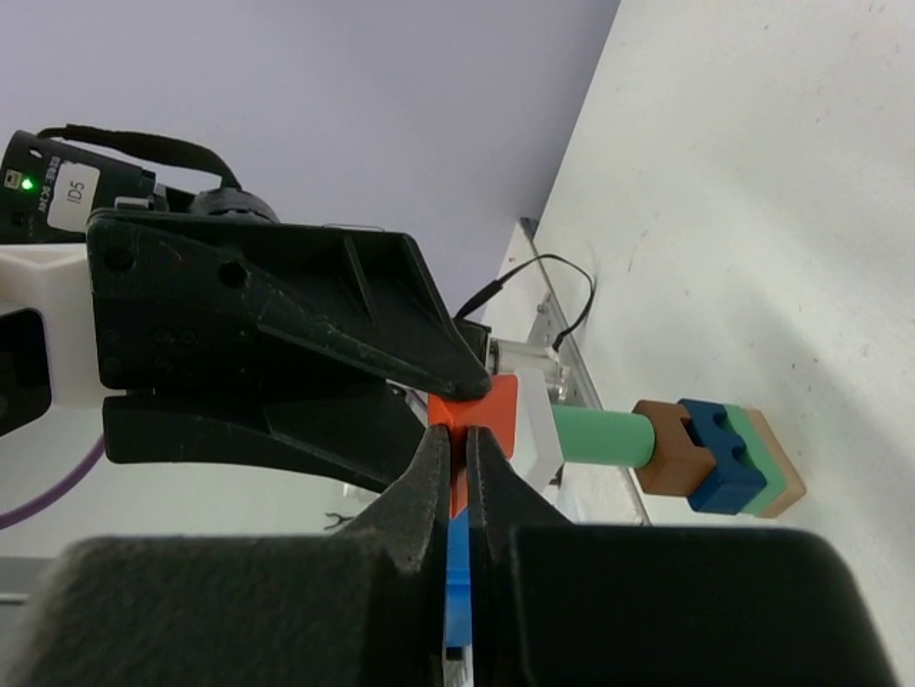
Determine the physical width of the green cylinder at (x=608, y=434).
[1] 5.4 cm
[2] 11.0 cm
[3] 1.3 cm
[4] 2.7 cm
4
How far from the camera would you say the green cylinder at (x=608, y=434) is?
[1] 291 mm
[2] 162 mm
1
